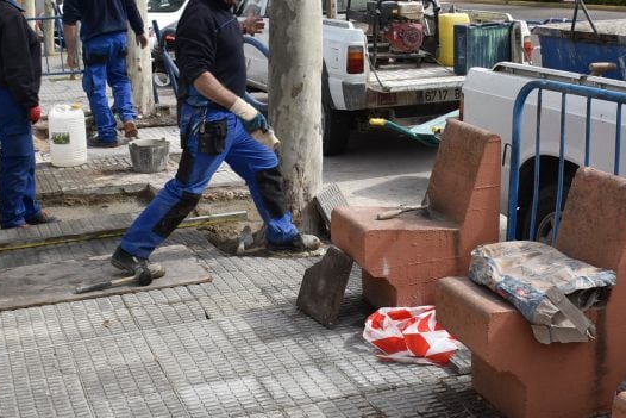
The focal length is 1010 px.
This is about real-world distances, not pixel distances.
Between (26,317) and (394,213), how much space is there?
2052 millimetres

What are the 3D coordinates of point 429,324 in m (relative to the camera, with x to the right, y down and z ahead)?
(0.56, 0.55, 4.86)

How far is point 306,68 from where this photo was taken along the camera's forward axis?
658 cm

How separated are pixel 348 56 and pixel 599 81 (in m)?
4.86

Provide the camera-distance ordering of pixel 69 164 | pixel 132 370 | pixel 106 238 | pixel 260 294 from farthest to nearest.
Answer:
pixel 69 164
pixel 106 238
pixel 260 294
pixel 132 370

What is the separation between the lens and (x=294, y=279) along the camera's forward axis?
19.5ft

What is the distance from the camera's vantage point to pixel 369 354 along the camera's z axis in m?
4.85

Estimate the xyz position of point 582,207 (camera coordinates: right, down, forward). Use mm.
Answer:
(1112, -5, 4119)

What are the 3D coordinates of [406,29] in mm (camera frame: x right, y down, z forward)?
(996, -1914, 10616)

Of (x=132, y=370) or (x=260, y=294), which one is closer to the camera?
(x=132, y=370)

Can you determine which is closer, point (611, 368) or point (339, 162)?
point (611, 368)

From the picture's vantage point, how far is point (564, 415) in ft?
13.3

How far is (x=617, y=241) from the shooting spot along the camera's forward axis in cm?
391

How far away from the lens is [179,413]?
428 cm

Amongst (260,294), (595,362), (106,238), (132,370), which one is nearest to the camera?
(595,362)

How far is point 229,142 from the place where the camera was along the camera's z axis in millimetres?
5718

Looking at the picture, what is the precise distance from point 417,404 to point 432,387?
0.18 metres

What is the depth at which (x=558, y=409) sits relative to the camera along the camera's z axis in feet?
13.2

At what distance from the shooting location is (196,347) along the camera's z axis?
499 centimetres

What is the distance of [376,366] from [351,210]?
3.25ft

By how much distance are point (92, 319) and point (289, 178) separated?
6.20ft

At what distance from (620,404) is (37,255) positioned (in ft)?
14.8

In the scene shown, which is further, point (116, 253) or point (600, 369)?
point (116, 253)
